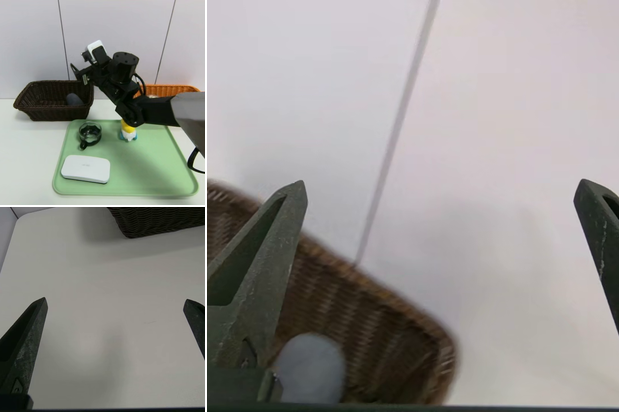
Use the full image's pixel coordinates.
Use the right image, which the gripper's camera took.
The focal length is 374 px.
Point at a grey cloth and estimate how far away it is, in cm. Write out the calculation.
Location: (310, 366)
Edge pixels: (272, 367), (345, 369)
Size in pixels = √((345 − 272)² + (369 − 367)²) = 73 px
Real size ≈ 5.6 cm
Depth = focal length × real size / size in pixels = 374 × 5.6 / 73 = 28.7 cm
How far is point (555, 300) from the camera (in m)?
0.252
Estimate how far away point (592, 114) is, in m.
0.217
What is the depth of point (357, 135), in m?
0.302
